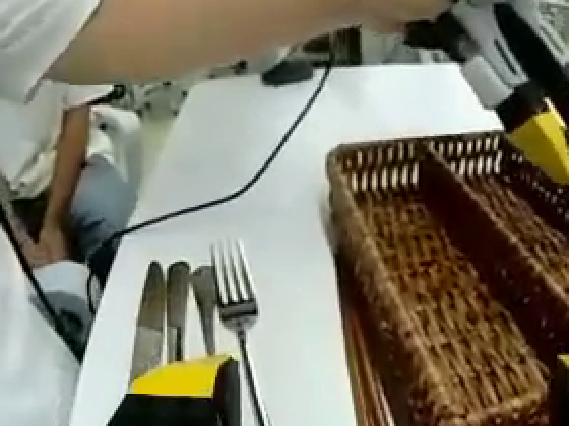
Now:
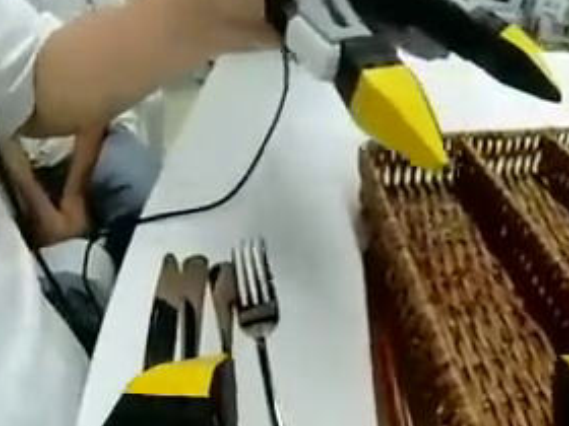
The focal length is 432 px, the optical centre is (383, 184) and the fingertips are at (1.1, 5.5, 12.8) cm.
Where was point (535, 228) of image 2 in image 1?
[497, 221]
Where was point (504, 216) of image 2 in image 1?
[468, 212]
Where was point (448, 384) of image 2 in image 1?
[418, 365]
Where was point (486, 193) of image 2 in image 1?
[450, 192]
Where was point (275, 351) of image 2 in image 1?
[253, 341]
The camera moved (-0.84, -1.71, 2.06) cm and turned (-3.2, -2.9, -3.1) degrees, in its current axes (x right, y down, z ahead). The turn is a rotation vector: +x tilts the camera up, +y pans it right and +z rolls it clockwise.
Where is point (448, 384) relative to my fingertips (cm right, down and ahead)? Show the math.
In image 1: (418, 365)
Lens distortion: too large to triangulate
Estimated depth: about 15.4 cm
Right of the camera: about 2.5 cm
Down from the camera: about 7.8 cm
Offset = (right, down, depth) - fingertips = (2.5, 7.8, 15.4) - (1.1, 5.5, 12.8) = (1.4, 2.3, 2.6) cm
Would closing now pinch that exact spot? no
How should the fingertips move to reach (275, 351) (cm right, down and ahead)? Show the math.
In image 1: (253, 341)
Lens distortion: noticeable, but triangulation still works here
Without the rotation = (253, 341) rotated by (3.2, 2.9, 3.1) degrees = (271, 306)
Disparity in y = 306 - 351 = -45 px
Pixels from centre = 306 - 184 = 122 px
Depth = (focal length * move down - pixels from centre * move ahead) / disparity = (432 * (-1.71) - 122 * 2.06) / (-45) = (-738.72 - 251.32) / (-45) = -990.04 / (-45) = 22.0 cm
Right of the camera: about -6.0 cm
Down from the camera: about 9.3 cm
Offset = (right, down, depth) - fingertips = (-6.0, 9.3, 22.0) - (1.1, 5.5, 12.8) = (-7.1, 3.8, 9.2) cm
Would closing now pinch that exact spot? no
